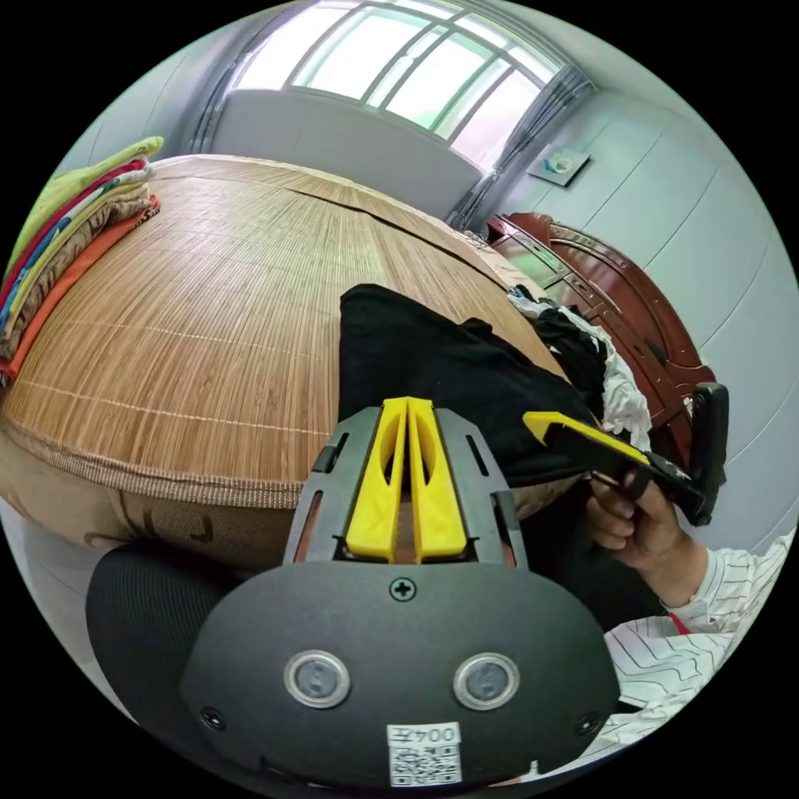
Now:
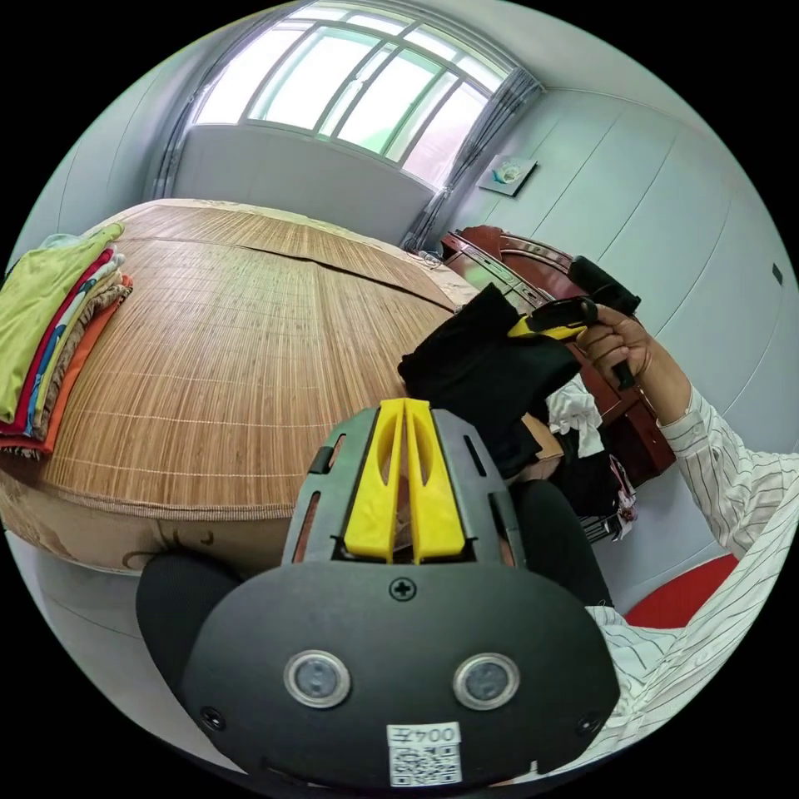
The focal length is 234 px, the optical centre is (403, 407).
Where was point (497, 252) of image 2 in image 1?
[546, 240]
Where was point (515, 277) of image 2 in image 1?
[566, 267]
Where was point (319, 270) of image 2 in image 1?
[373, 222]
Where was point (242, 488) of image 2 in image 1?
[274, 451]
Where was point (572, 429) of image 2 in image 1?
[624, 429]
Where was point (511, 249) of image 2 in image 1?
[561, 239]
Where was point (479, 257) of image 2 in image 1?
[528, 243]
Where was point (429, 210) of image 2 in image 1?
[477, 192]
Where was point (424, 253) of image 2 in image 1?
[470, 233]
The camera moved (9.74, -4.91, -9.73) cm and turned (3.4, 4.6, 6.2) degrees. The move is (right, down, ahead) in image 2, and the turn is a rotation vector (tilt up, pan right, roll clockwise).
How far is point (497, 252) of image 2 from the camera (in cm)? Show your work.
In image 1: (546, 240)
Lens distortion: too large to triangulate
Depth by eye ≈ 172.7 cm
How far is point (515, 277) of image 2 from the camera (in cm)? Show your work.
In image 1: (566, 267)
Lens distortion: too large to triangulate
Depth by eye ≈ 147.3 cm
